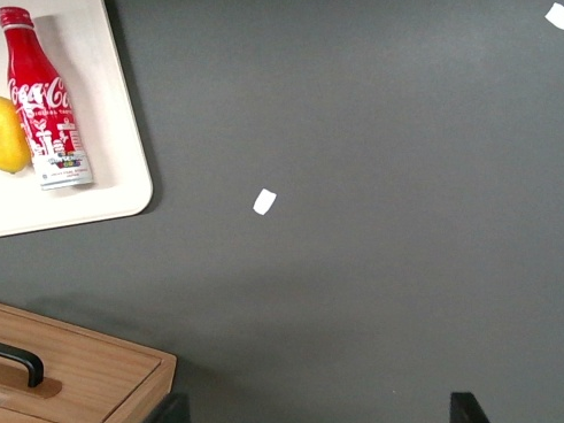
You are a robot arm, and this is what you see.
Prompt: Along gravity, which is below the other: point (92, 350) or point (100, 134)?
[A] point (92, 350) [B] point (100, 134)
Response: [B] point (100, 134)

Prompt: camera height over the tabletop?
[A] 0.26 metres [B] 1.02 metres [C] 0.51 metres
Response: [C] 0.51 metres

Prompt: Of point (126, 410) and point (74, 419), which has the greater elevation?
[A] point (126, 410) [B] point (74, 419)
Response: [B] point (74, 419)

